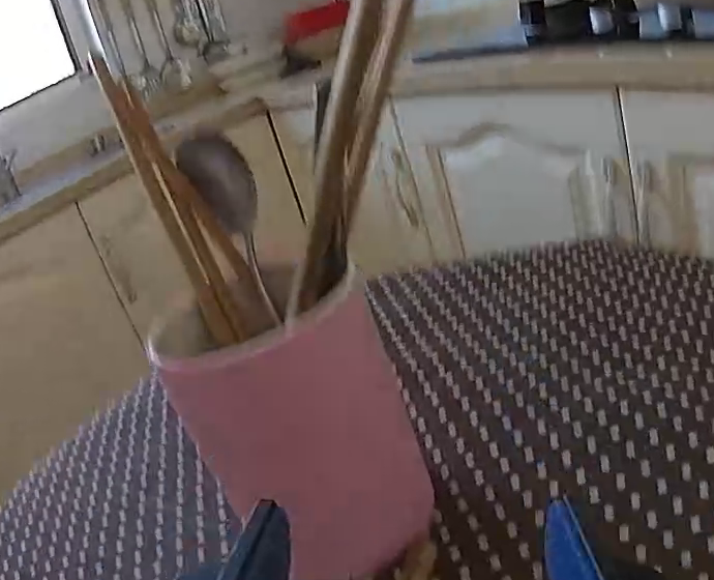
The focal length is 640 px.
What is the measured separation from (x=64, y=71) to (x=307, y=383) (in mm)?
1772

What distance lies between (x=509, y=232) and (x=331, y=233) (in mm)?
724

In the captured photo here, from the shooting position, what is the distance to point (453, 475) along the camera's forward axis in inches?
10.41

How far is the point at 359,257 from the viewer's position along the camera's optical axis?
1.273m

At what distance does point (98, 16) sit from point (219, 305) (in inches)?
64.31

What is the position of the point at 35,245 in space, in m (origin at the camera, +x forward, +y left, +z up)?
(1.046, 0.578, 0.089)

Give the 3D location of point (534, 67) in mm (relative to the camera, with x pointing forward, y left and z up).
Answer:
(712, -206, 269)

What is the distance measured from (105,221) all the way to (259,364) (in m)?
1.044

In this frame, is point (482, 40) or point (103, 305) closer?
point (482, 40)

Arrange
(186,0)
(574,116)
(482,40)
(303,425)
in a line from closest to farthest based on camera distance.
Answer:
(303,425), (574,116), (482,40), (186,0)

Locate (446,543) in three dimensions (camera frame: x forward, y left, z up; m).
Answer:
(0.231, -0.034, -0.097)

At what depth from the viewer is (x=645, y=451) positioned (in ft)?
0.777

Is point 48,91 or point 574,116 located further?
point 48,91

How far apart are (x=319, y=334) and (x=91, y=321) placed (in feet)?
3.467

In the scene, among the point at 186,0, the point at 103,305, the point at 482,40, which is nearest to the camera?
the point at 482,40

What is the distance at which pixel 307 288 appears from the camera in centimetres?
21.2

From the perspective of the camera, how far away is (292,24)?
66.92 inches

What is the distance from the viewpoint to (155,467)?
1.110ft

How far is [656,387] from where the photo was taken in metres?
0.269

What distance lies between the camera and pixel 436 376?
13.21 inches

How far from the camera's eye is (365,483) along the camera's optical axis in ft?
0.715

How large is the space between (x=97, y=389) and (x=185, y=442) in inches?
35.77

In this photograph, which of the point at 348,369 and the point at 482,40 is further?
the point at 482,40
